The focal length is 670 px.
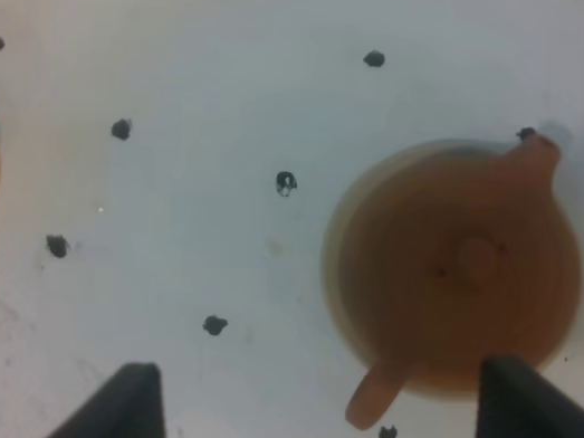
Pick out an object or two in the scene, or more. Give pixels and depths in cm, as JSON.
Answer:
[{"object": "squat reddish-brown clay teapot", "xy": [459, 270], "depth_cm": 22.6}]

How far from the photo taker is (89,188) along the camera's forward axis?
316 millimetres

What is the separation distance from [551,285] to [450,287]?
0.119 ft

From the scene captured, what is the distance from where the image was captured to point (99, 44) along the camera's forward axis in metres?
0.33

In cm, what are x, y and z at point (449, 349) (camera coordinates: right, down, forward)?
(5.4, 4.4, 23.0)

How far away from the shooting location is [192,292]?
0.30 metres

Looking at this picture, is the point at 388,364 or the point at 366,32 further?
the point at 366,32

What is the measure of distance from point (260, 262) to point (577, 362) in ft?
0.46

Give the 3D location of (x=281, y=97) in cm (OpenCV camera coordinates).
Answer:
(-0.5, -5.7, 31.4)

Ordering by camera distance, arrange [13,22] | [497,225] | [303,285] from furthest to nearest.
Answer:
[13,22]
[303,285]
[497,225]

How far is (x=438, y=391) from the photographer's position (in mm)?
282

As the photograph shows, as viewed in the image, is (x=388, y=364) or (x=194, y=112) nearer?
(x=388, y=364)

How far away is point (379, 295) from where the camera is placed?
236 millimetres

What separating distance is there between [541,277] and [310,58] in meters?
0.15

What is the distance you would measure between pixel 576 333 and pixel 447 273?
96mm

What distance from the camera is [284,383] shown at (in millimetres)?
295

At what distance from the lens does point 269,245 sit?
30.4 centimetres

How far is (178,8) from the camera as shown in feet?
1.07
